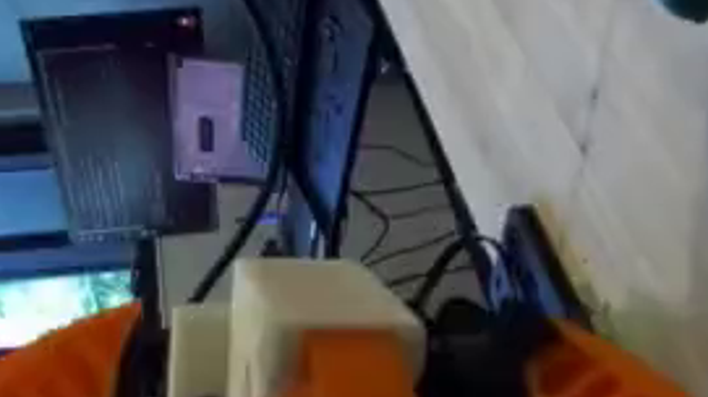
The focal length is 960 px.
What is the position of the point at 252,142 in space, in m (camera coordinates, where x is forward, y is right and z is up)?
(1.387, -0.148, 0.080)

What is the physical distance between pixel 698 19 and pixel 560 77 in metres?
0.136

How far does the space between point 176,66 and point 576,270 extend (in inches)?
60.96

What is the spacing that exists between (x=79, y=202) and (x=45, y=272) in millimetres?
1530

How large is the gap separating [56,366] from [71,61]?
183.9 cm

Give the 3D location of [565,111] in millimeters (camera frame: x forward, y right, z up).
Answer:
(454, 97, 40)

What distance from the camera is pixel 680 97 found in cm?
35.6

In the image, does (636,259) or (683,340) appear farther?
(636,259)

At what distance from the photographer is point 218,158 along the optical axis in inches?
74.66

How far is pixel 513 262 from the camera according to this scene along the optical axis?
1.667 ft

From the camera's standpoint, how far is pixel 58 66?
6.293 feet

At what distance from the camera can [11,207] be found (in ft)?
11.102

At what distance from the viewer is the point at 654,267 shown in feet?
1.254

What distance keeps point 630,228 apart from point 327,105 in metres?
0.710

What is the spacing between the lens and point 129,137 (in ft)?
6.468

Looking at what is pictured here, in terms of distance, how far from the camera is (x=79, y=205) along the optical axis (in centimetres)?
201.9

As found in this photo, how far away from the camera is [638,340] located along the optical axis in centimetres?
39.7

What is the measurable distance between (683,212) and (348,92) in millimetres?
660

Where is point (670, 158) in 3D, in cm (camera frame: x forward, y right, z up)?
(36.7, 11.7, 1.4)
